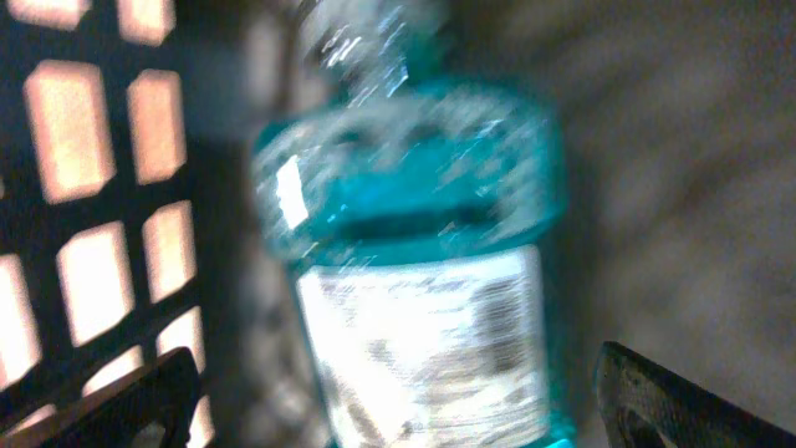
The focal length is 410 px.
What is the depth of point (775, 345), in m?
0.12
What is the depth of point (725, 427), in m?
0.06
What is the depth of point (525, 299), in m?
0.10
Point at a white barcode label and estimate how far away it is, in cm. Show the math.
Pixel: (427, 330)
Endpoints: (318, 366), (544, 345)
Apparent size = √((544 - 318)² + (366 - 345)²) = 227 px
Actual size ≈ 6.2 cm
Depth = focal length · actual size / apparent size = 410 · 6.2 / 227 = 11.2 cm
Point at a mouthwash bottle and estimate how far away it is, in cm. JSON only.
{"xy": [411, 281], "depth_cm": 10.0}
